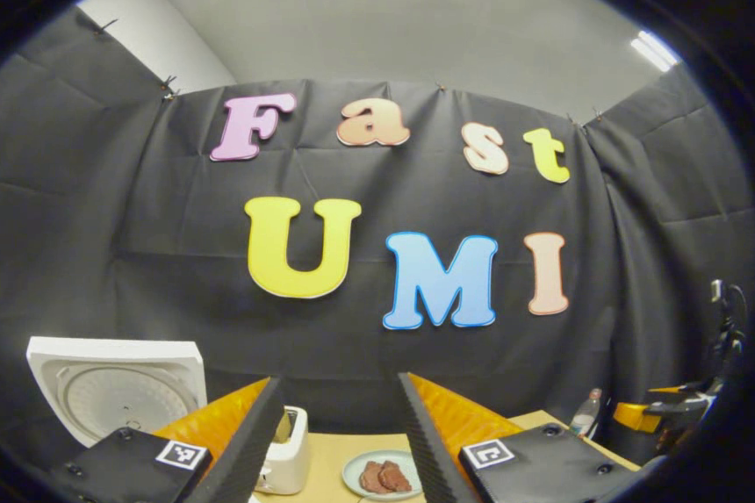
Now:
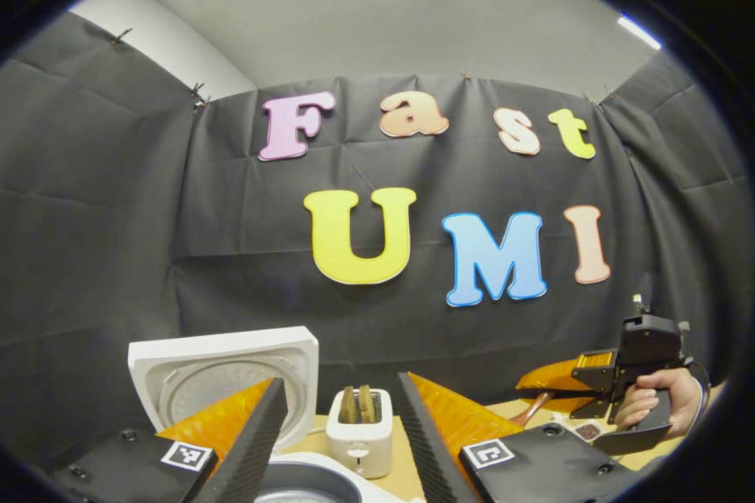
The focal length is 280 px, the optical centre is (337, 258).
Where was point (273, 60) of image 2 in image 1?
[258, 58]
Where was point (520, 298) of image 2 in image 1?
[464, 325]
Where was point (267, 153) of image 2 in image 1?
[218, 153]
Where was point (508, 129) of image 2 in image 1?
[475, 145]
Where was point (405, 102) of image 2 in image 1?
[368, 109]
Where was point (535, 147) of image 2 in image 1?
[502, 167]
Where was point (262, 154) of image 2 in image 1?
[214, 154]
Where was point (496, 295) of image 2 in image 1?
[437, 321]
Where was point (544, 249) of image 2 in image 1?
[497, 276]
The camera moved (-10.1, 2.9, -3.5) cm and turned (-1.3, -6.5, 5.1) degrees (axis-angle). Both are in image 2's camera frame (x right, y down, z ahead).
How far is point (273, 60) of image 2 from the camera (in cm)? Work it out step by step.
Match in image 1: (258, 58)
Lens distortion: too large to triangulate
Estimated depth ~ 193.4 cm
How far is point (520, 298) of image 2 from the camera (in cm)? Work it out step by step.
Match in image 1: (464, 325)
Lens distortion: too large to triangulate
Estimated depth ~ 76.6 cm
